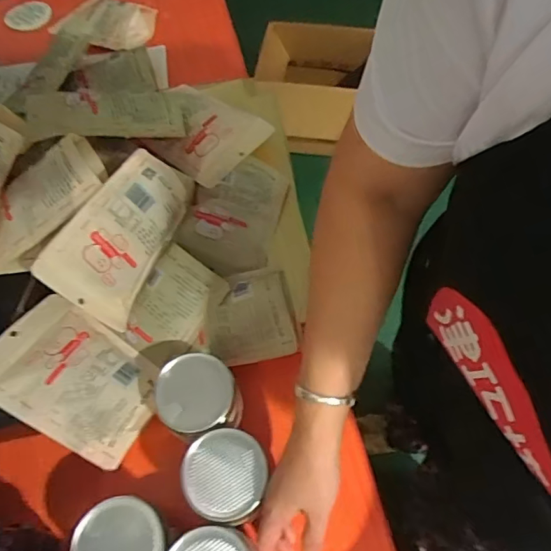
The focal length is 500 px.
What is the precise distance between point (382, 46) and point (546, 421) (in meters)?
0.343

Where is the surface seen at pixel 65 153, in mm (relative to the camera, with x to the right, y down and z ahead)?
(-232, -135, 550)

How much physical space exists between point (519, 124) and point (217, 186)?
18.66 inches

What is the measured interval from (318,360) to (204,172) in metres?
0.371

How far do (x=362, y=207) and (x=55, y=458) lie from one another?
0.436 metres

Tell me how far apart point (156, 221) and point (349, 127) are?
0.977ft

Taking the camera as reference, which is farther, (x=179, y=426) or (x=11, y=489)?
(x=11, y=489)

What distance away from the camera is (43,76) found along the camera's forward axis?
86.4 cm

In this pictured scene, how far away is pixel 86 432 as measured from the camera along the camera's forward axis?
51.3 centimetres

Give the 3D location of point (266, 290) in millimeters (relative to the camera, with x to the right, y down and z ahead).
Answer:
(-10, 17, 581)

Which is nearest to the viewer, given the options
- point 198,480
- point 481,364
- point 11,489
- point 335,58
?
point 481,364

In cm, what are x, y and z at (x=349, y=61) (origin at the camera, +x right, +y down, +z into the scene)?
(27.2, -78.9, 182.9)

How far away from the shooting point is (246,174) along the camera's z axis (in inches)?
27.04

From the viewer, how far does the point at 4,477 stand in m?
0.549

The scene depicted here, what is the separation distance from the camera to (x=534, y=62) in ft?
0.656

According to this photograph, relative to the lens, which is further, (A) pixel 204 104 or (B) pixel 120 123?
(A) pixel 204 104

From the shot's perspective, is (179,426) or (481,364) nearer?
(481,364)

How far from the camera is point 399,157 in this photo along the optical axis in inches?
12.68

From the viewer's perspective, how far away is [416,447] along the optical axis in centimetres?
118.2

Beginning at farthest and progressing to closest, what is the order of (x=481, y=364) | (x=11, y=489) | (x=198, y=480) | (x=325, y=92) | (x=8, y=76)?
(x=325, y=92)
(x=8, y=76)
(x=11, y=489)
(x=198, y=480)
(x=481, y=364)

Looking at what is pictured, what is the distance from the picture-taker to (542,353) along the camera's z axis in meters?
0.425

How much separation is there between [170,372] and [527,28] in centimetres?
42.1

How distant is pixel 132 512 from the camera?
452mm
